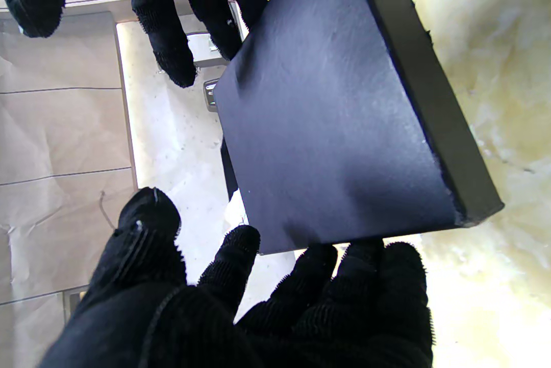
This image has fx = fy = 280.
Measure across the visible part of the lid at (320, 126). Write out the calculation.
Physical size ≈ 14.3 cm
Endpoints: (229, 150), (453, 92)
Apparent size = √((453 - 229)² + (150 - 92)²) = 231 px
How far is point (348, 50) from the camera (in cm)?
11.8
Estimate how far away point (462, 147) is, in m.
0.10
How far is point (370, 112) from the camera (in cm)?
11.5
